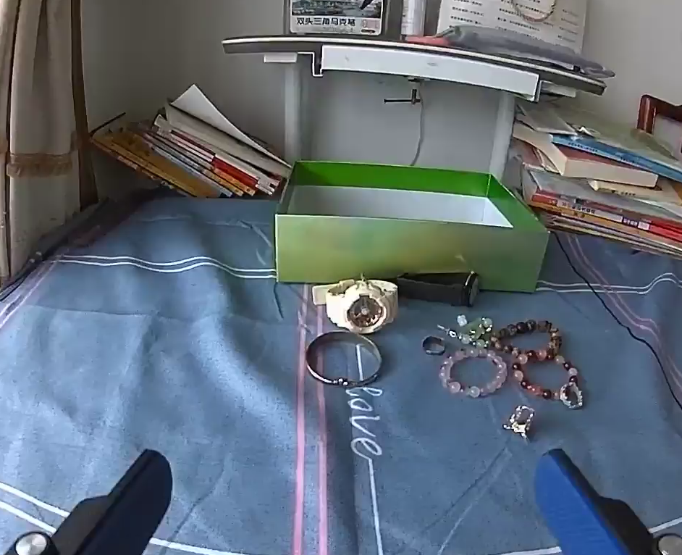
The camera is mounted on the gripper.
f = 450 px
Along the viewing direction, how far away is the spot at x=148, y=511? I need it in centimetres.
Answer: 8.6 cm
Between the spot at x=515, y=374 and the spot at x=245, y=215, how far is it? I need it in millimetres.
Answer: 406 mm
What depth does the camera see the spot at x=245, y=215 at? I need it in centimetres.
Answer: 59.0 cm
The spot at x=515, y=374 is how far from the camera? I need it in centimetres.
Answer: 32.9 cm
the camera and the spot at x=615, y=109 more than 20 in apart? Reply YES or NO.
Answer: YES
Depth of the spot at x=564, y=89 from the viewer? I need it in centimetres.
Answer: 47.0 cm
